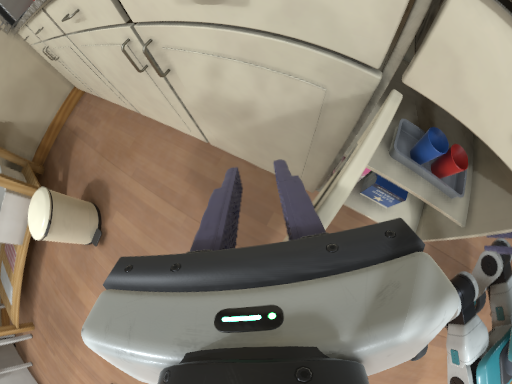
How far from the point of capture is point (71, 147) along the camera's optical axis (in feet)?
3.69

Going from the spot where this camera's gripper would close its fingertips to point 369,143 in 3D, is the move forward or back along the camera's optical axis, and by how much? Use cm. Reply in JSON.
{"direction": "back", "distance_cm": 2.4}

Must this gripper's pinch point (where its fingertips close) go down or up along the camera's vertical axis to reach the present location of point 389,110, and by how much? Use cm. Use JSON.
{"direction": "up", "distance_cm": 7.2}

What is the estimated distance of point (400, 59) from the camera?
0.580 feet

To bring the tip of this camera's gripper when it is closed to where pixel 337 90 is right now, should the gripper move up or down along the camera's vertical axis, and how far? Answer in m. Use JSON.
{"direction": "up", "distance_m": 0.128}

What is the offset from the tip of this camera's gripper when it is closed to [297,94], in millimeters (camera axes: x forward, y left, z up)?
(109, -65, 141)

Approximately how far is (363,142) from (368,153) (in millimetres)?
13

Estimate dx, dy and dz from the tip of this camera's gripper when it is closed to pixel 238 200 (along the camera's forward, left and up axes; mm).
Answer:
(-35, 16, -23)

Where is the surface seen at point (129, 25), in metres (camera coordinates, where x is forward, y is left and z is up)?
(0.299, 0.269, 0.354)

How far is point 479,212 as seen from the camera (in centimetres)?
36.3

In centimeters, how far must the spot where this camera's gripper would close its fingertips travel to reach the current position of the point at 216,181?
74.4

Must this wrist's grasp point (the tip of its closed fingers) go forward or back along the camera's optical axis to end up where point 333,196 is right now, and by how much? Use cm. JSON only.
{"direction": "back", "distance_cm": 3.2}

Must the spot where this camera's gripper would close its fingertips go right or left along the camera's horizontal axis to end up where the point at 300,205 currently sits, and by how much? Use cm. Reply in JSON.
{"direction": "right", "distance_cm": 2.4}

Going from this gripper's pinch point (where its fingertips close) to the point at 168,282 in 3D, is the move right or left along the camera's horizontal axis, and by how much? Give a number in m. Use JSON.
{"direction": "left", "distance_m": 0.033}

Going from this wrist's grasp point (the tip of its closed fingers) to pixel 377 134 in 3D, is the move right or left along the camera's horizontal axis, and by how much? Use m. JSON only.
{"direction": "right", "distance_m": 0.120}

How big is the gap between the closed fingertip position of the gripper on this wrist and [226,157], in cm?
77.0

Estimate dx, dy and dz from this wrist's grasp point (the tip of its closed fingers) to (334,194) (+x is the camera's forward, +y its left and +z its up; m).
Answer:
(-0.032, -0.066, -0.019)

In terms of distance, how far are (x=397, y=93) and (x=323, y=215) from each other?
17.6 centimetres

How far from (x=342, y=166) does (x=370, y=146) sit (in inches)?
2.49

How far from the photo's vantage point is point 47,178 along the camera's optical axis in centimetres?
110.1
